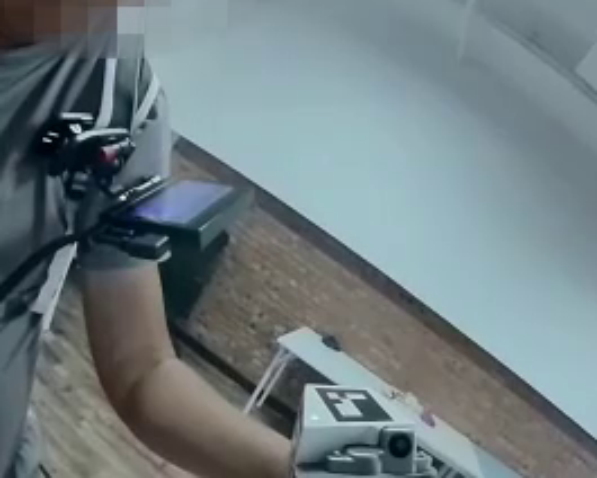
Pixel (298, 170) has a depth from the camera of 119.2 in.
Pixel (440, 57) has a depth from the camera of 108.9 in.
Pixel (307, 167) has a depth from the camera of 118.4 in.
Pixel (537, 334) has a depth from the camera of 87.1 in.
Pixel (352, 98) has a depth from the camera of 116.7 in.
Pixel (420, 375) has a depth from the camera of 100.7 in.
